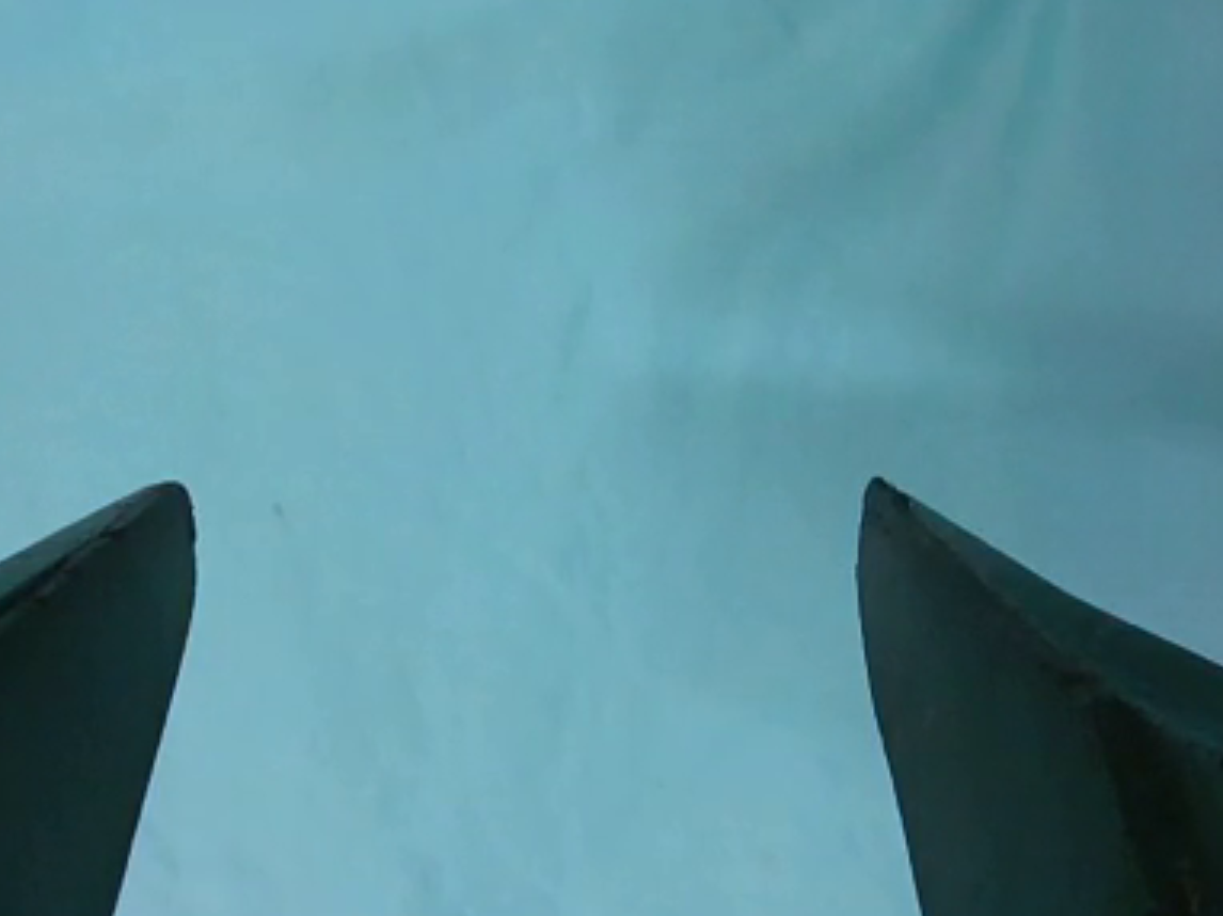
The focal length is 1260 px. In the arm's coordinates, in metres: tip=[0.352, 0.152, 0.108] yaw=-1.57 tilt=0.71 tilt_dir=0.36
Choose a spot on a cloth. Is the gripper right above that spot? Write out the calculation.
Cloth: at (520, 97)
Spot straight below the gripper: (686, 356)
Offset right in the picture: about -0.032 m
Offset up in the picture: about 0.048 m
Picture right, in the arm's axes = (cos(yaw), sin(yaw)) = (cos(-1.57), sin(-1.57)) = (0.001, -1.000)
Picture up, in the arm's axes = (-sin(yaw), cos(yaw)) = (1.000, 0.001)
Move = offset right * picture right + offset up * picture up = -0.032 * (0.001, -1.000) + 0.048 * (1.000, 0.001) = (0.048, 0.032) m
Target = tip + move = (0.352, 0.152) + (0.048, 0.032) = (0.400, 0.184) m
Distance to move = sqrt(0.048^2 + 0.032^2) = 0.058 m
Lined up (within 0.02 m)? 0.058 >= 0.02, so no
